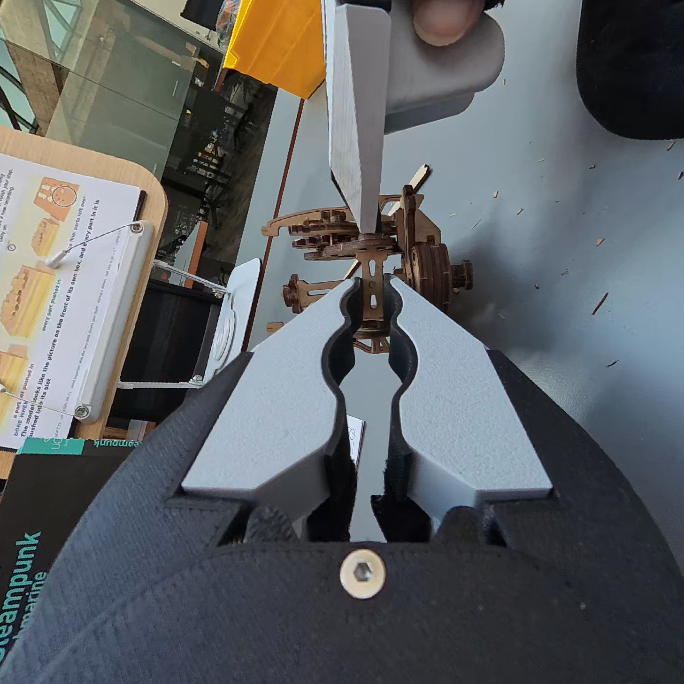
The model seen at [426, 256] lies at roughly 13.1 centimetres from the camera.
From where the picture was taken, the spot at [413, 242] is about 13.7 centimetres away.
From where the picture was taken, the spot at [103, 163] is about 41.8 centimetres away.
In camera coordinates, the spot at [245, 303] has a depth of 50.3 centimetres.
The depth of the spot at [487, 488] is 6.4 centimetres.
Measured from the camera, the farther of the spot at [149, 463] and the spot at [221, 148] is the spot at [221, 148].
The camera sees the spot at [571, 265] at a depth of 13.1 centimetres.
